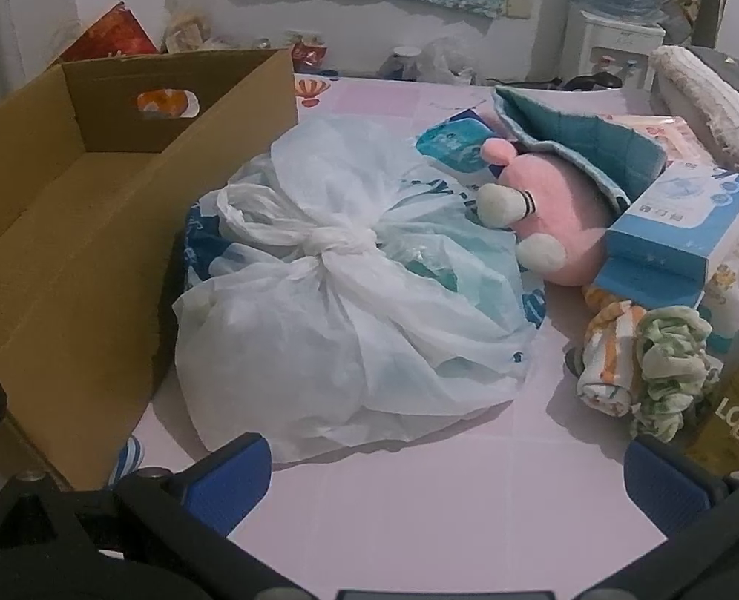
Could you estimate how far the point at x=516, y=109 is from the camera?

approx. 38.1 centimeters

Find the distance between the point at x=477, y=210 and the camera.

approx. 32.2 centimeters

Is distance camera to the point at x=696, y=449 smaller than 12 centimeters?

nope

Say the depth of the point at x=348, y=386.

approx. 26.0 centimeters

